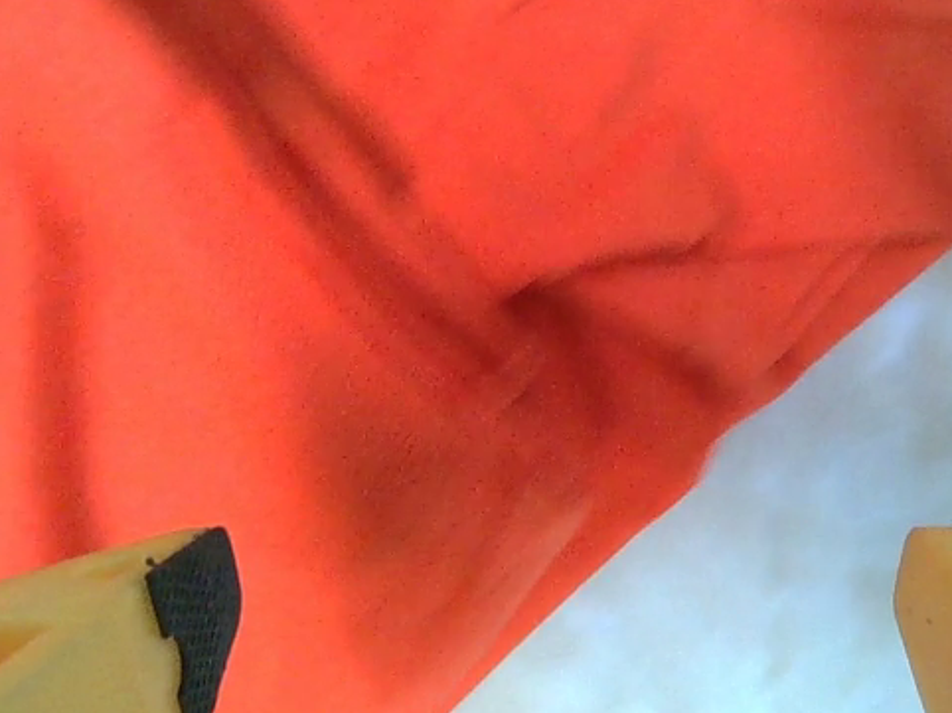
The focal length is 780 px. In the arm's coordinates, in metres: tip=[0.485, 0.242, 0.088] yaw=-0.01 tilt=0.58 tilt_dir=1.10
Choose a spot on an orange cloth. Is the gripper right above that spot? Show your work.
Orange cloth: at (415, 157)
Where the gripper would land: (478, 476)
Offset right in the picture ~ -0.014 m
Offset up in the picture ~ 0.061 m
Picture right, in the arm's axes = (cos(yaw), sin(yaw)) = (cos(-0.01), sin(-0.01)) = (1.000, -0.010)
Picture up, in the arm's axes = (-sin(yaw), cos(yaw)) = (0.010, 1.000)
Move = offset right * picture right + offset up * picture up = -0.014 * (1.000, -0.010) + 0.061 * (0.010, 1.000) = (-0.013, 0.061) m
Target = tip + move = (0.485, 0.242) + (-0.013, 0.061) = (0.472, 0.303) m
Length of the move = sqrt((-0.013)**2 + 0.061**2) = 0.062 m
Lined up (within 0.02 m)? 0.062 >= 0.02, so no
